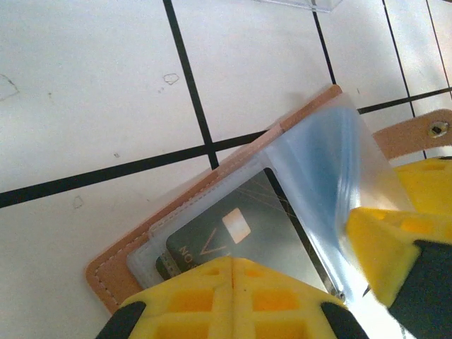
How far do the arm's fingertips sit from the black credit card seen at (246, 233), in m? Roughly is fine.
0.02 m
